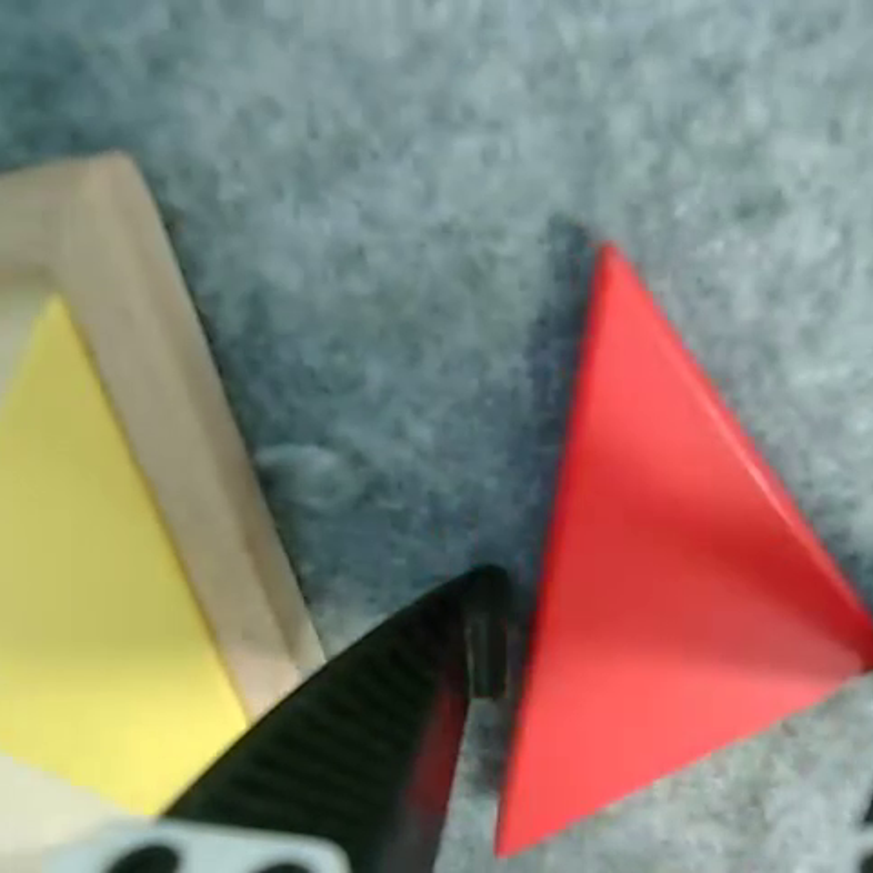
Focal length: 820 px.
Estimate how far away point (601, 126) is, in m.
0.090
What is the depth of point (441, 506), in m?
0.111
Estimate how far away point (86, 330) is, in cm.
9.2
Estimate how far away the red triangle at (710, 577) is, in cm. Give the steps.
Physical size ≈ 4.2 cm
Edges: (548, 548), (862, 604)
Size in pixels = √((862 − 548)² + (604 − 548)²) = 319 px
Distance = focal length × physical size / size in pixels = 820 × 4.2 / 319 = 10.8 cm
